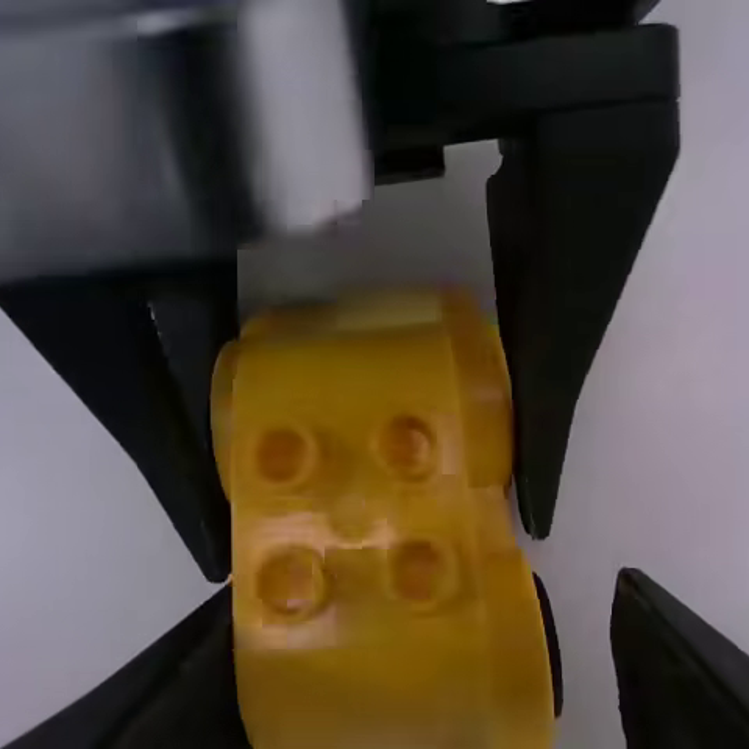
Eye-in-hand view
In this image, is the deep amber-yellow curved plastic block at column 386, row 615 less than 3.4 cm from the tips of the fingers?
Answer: Yes.
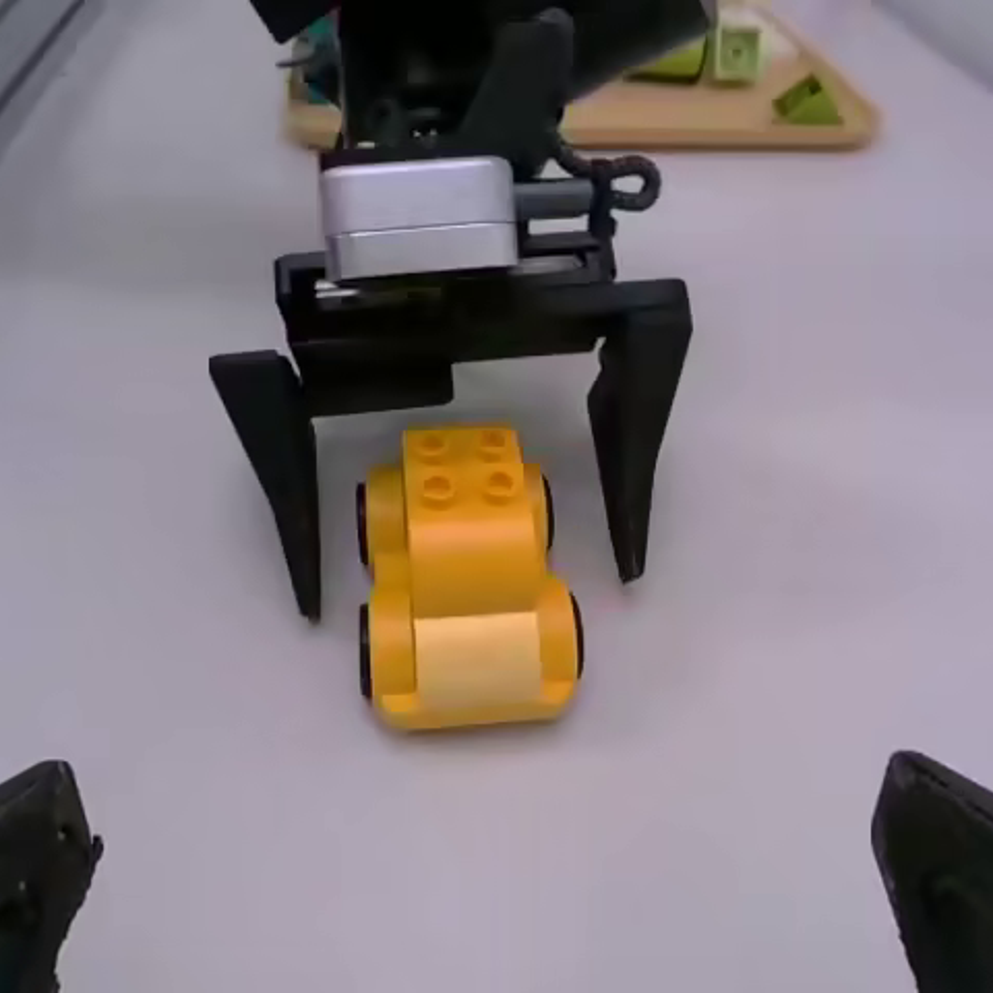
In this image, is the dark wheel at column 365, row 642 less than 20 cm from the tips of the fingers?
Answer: Yes.
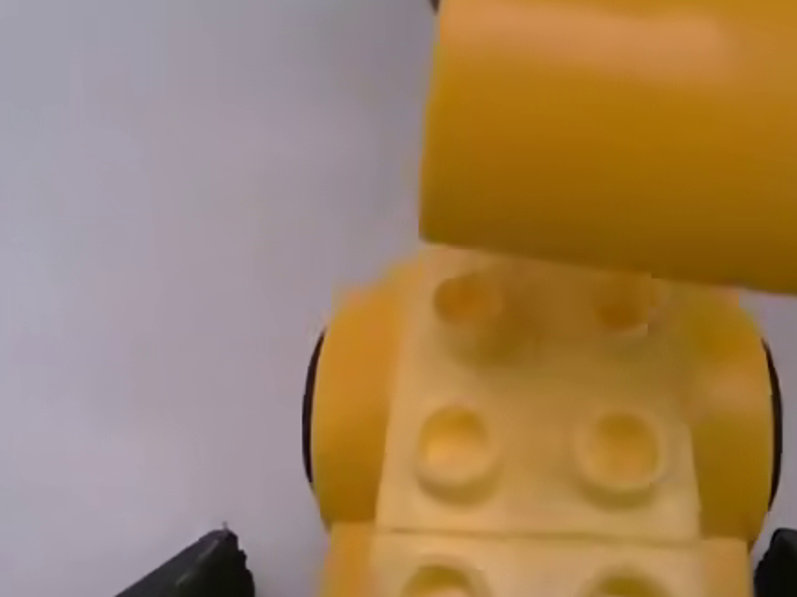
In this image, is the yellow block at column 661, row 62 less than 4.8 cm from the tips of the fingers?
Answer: No.
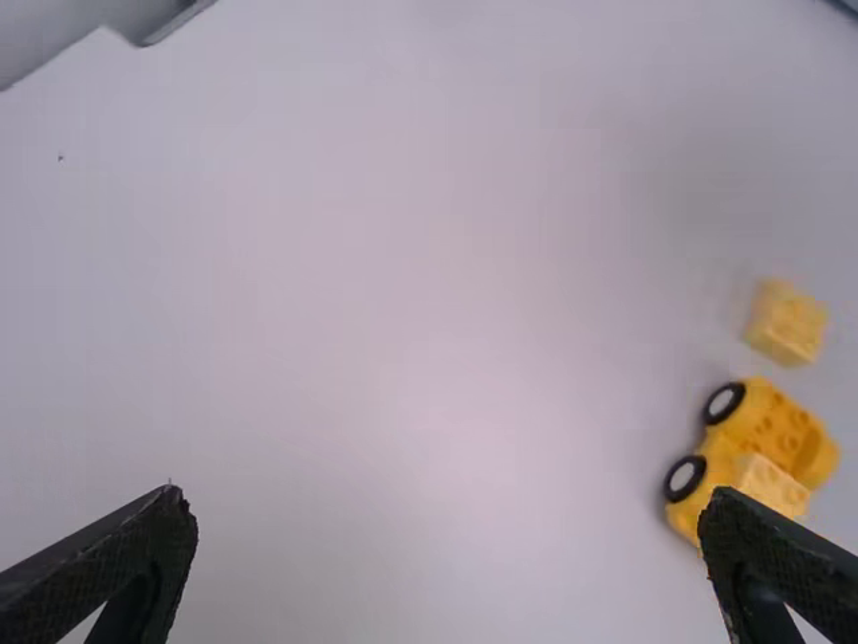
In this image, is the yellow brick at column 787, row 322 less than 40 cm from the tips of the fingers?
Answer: Yes.
